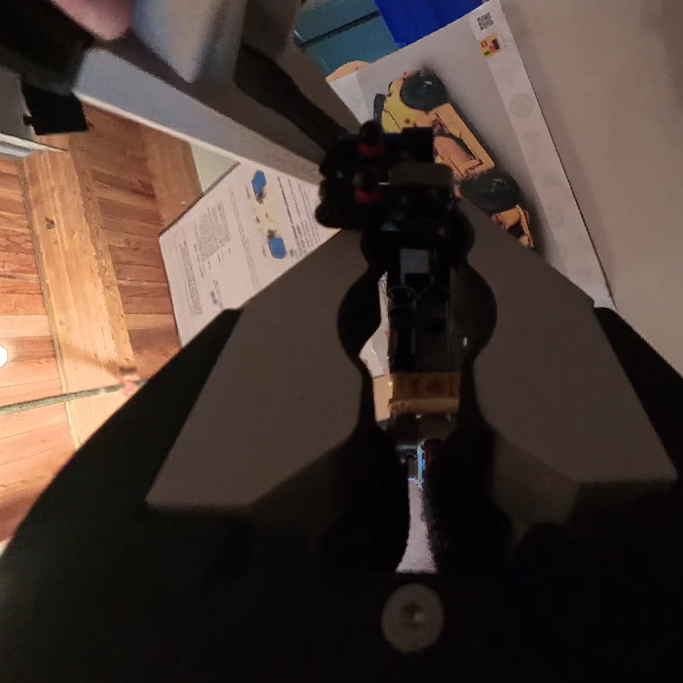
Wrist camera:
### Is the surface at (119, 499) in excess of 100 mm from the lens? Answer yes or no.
No

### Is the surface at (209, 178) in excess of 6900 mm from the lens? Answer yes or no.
No

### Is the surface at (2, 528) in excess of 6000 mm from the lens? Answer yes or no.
No

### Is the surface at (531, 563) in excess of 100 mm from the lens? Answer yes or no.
No

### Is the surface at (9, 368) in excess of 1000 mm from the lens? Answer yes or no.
Yes

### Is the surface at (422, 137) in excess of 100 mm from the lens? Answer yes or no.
Yes

